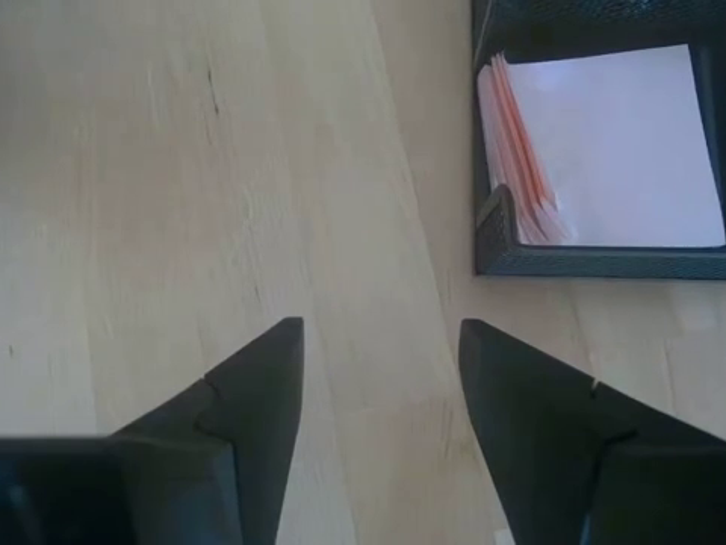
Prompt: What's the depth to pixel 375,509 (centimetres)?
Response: Around 17.7 cm.

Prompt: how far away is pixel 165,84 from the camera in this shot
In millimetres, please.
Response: Around 217 mm.

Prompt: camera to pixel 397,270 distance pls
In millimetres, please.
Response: Around 195 mm.

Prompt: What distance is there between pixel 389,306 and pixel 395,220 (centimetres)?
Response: Around 3.5 cm.

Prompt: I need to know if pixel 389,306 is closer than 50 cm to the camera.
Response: Yes.

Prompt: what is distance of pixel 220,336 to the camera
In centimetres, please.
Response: Around 19.4 cm.

